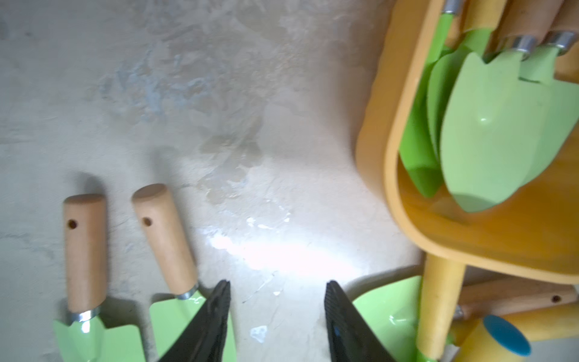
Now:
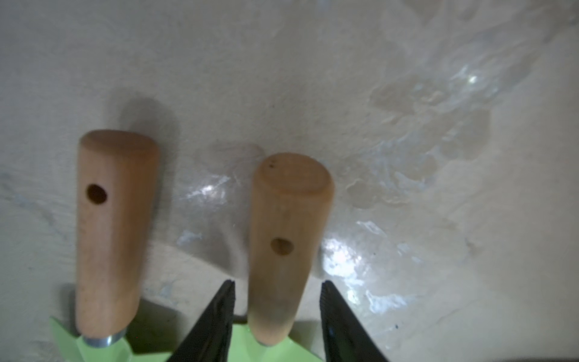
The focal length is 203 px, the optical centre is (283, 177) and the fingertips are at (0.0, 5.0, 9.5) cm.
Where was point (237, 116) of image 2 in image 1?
[141, 173]
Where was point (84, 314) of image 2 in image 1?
[71, 295]
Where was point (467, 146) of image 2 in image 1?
[254, 159]
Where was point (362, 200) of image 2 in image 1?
[217, 199]
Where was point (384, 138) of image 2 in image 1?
[213, 166]
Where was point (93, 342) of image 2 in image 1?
[77, 317]
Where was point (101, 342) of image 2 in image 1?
[82, 316]
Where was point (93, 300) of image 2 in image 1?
[76, 284]
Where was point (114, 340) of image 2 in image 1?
[91, 317]
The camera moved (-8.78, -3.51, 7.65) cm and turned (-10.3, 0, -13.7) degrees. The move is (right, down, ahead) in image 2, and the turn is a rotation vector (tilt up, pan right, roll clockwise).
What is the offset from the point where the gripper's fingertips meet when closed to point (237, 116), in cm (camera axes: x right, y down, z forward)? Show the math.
Same point in image 1: (141, 173)
Lens distortion: small
With the camera's turn undone = (141, 173) rotated by (10.3, 0, 13.7) degrees = (146, 101)
Shift in x = 146 − 237 = -91 px
Pixels from centre = 146 − 283 = -137 px
Depth = (focal length × move right − pixels from centre × move ahead) ÷ shift = (203 × (-8.78) − (-137) × 7.65) ÷ (-91) = (-1782.34 − (-1048.05)) ÷ (-91) = -734.29 ÷ (-91) = 8.1 cm
Right of the camera ≈ -1.8 cm
Down from the camera ≈ -2.2 cm
From the fingertips = (right, down, depth) − fingertips = (-1.8, -2.2, 8.1) − (0.0, 5.0, 9.5) = (-1.8, -7.2, -1.4) cm
Between the fingers? no
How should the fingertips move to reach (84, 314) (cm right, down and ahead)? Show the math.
Same point in image 1: (71, 295)
Lens distortion: small
With the camera's turn undone = (71, 295) rotated by (10.3, 0, 13.7) degrees = (67, 202)
Shift in y = 202 − 314 = -112 px
Pixels from centre = 202 − 177 = 25 px
Depth = (focal length × move down − pixels from centre × move ahead) ÷ shift = (203 × (-3.51) − 25 × 7.65) ÷ (-112) = (-712.53 − 191.25) ÷ (-112) = -903.78 ÷ (-112) = 8.1 cm
Right of the camera ≈ -8.0 cm
Down from the camera ≈ 5.2 cm
From the fingertips = (right, down, depth) − fingertips = (-8.0, 5.2, 8.1) − (0.0, 5.0, 9.5) = (-8.0, 0.2, -1.4) cm
Between the fingers? no
